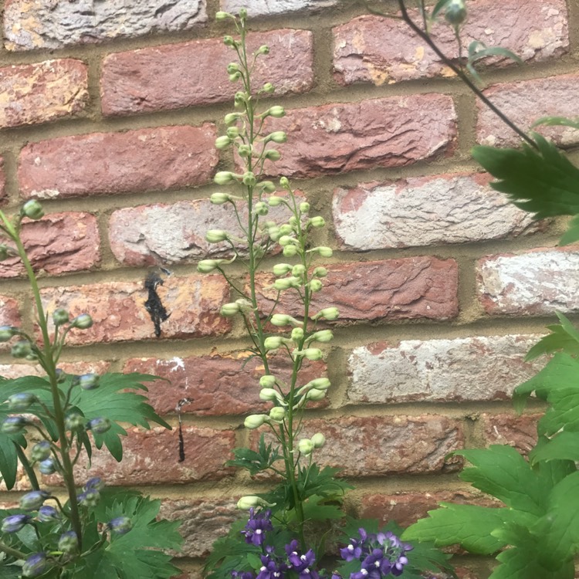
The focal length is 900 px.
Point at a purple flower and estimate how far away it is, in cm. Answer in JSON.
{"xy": [257, 527], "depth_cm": 75.0}
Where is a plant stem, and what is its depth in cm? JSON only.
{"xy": [54, 385], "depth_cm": 60.4}
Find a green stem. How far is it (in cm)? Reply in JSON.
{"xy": [27, 467], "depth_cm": 70.9}
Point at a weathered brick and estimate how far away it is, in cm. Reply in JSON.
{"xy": [204, 77], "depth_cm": 92.9}
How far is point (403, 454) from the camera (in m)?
0.914
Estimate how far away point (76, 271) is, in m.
0.961
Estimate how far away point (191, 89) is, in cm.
93.3
